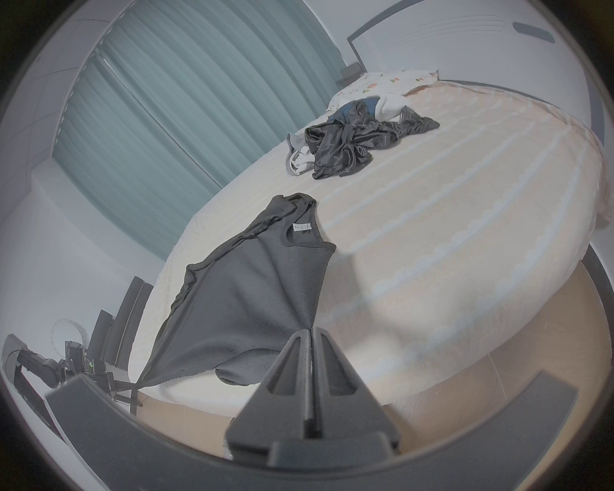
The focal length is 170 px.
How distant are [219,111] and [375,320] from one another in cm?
180.8

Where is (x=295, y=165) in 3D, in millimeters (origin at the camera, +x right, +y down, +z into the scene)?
(-35, -256, 495)

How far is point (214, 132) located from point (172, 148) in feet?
1.573

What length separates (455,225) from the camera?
0.544 feet

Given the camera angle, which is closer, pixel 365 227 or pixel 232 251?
pixel 365 227

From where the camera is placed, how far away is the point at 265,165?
35.78 inches

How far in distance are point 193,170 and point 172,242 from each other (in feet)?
3.752

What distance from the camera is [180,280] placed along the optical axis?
57.8cm

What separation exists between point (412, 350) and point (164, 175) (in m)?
2.207

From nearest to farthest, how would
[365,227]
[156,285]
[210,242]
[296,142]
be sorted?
[365,227] → [296,142] → [210,242] → [156,285]

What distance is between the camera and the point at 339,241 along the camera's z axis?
0.850 ft

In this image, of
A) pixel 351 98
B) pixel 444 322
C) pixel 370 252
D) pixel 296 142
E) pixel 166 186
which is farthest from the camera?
pixel 166 186

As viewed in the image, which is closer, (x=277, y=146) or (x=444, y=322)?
(x=444, y=322)

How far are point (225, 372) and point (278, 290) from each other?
0.146 m

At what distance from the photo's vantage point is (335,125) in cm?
37.8

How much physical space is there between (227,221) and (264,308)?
1.763ft

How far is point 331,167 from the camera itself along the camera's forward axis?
36.9 cm

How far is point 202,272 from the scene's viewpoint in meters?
0.428

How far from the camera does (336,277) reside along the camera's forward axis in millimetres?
224

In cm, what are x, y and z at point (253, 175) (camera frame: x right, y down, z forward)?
(-30.5, -40.7, 89.1)

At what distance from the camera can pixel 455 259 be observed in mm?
148

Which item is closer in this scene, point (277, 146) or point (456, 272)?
point (456, 272)

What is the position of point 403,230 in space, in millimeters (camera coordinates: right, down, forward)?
(134, -21, 208)
